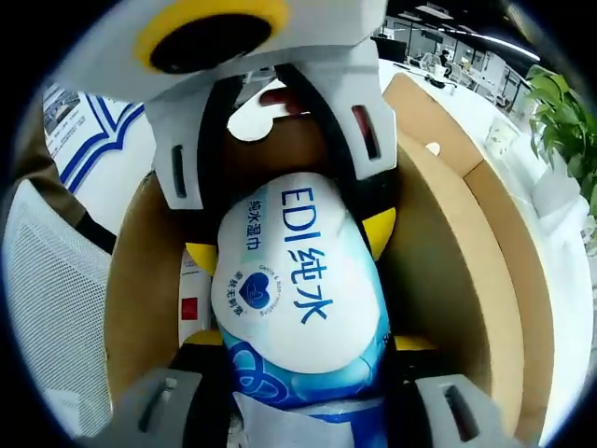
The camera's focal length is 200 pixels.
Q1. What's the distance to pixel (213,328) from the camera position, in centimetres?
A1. 10.4 cm.

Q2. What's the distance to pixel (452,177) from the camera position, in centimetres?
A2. 12.4 cm.

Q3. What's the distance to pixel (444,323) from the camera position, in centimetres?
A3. 6.4 cm.

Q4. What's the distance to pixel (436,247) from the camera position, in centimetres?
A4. 7.0 cm.

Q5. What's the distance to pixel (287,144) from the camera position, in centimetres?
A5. 11.2 cm.

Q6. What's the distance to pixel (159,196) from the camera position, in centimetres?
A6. 10.7 cm.

